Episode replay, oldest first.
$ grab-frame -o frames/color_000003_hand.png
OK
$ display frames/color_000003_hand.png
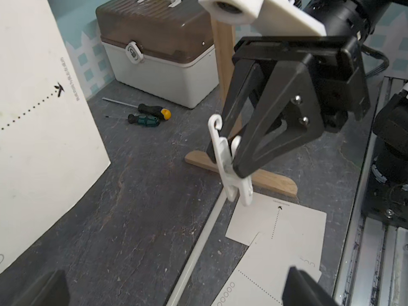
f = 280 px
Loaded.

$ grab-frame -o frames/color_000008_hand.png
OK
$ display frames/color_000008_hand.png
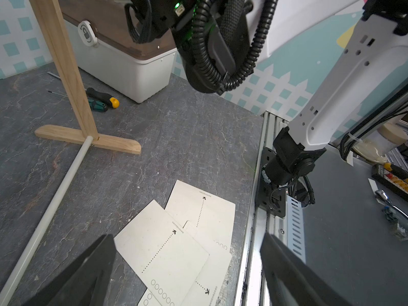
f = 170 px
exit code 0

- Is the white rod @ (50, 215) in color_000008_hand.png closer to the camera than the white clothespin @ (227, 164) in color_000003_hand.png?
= no
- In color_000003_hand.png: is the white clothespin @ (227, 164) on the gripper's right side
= yes
